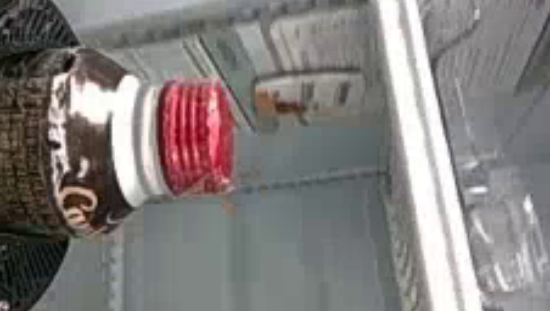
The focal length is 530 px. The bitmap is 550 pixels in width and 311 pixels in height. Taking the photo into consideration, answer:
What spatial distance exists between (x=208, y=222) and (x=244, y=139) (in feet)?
0.53

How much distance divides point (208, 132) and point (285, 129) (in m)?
0.26

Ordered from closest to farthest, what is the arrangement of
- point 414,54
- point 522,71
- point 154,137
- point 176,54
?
point 154,137, point 414,54, point 176,54, point 522,71

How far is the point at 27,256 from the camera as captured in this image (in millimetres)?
144

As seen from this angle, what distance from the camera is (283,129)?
39.7cm

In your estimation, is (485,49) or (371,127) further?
(371,127)

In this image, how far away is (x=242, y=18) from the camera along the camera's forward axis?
0.871 ft

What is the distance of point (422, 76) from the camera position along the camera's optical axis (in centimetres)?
18.7

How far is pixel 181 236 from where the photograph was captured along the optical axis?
1.795 ft

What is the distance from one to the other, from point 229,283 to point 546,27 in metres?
0.36

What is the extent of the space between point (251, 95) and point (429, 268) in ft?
0.67

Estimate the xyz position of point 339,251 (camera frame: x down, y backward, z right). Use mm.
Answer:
(92, -516, 61)

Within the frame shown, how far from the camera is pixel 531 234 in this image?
0.18 m

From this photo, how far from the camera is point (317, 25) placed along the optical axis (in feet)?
0.91

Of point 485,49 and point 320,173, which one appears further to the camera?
point 320,173

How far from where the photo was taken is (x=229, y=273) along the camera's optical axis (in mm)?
530

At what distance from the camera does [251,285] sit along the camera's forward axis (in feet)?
1.72

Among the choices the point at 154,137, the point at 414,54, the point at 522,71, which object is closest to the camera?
the point at 154,137

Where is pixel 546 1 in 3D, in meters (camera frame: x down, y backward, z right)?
(-0.078, -0.271, 0.135)

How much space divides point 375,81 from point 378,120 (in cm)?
6.3

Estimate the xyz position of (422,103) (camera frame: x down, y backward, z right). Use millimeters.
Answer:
(-18, -185, 50)

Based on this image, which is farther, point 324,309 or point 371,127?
point 324,309

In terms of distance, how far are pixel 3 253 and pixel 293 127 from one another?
277 millimetres
